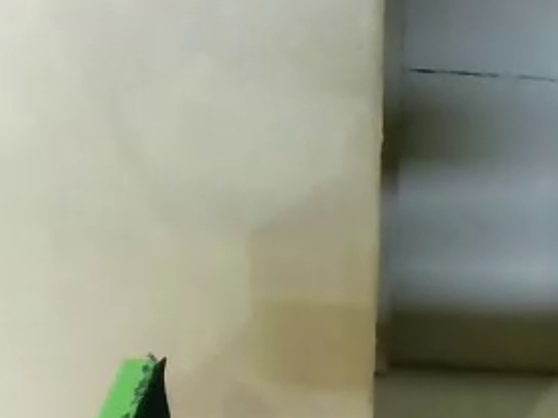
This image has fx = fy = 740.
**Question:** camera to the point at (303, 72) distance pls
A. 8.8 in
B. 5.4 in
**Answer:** B

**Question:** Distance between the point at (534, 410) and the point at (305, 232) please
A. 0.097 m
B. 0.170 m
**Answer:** B

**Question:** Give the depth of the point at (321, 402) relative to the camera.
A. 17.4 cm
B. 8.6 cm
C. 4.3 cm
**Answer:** A

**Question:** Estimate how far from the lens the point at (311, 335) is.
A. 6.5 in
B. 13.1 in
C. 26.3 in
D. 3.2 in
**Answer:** A

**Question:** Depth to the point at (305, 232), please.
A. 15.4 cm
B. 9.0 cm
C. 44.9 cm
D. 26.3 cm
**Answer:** A

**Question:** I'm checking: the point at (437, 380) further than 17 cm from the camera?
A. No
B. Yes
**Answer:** B

